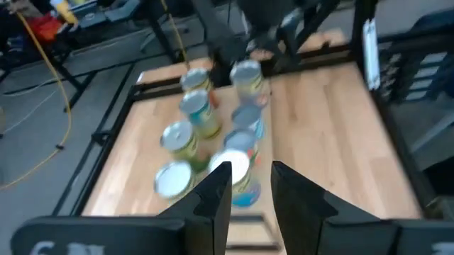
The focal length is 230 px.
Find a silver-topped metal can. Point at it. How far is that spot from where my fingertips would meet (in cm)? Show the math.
Where the fingertips would meet: pixel (250, 170), depth: about 11.0 cm
Silver-topped metal can: pixel (246, 76), depth: about 49.0 cm
Ahead = object depth - fingertip depth = 49.0 - 11.0 = 38.0 cm
Right of the fingertips: about 2.7 cm
Down from the fingertips: about -13.2 cm
Total distance = sqrt(ahead^2 + right^2 + down^2) = sqrt(38.0^2 + 2.7^2 + (-13.2)^2) = 40.3 cm
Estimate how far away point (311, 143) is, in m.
0.51
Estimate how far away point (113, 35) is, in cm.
359.1
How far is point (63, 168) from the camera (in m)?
2.02
